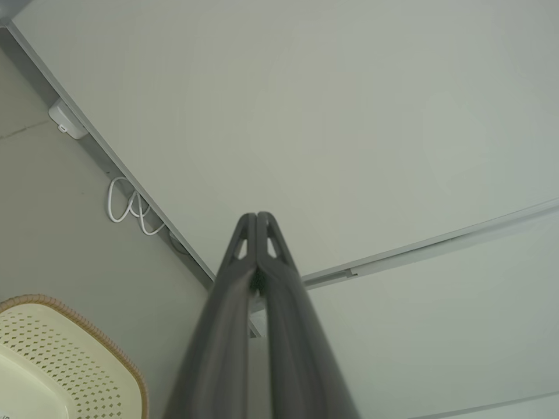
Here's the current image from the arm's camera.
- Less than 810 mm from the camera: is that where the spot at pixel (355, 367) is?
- No
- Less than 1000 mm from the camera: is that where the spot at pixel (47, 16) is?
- Yes
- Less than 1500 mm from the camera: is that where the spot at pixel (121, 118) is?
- Yes
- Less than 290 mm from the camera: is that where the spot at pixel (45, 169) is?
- No
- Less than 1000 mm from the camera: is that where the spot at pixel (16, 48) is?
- Yes
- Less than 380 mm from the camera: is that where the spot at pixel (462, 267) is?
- No
